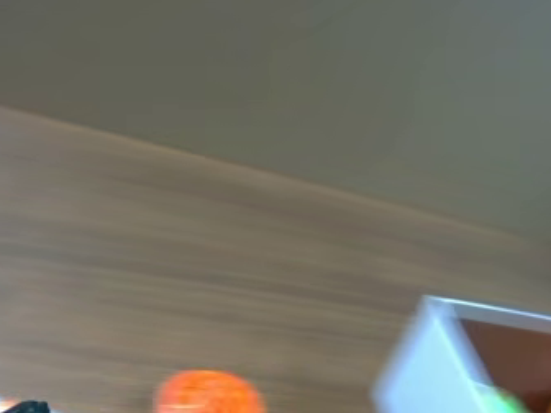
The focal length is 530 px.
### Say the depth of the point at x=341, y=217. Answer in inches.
23.5 in

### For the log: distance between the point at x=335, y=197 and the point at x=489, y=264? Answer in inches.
7.8 in

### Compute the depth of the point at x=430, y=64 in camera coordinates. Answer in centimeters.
59.1 cm

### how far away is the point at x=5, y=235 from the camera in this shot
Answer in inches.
15.9 in

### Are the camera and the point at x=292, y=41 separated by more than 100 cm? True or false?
false

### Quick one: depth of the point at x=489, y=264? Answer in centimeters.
60.5 cm

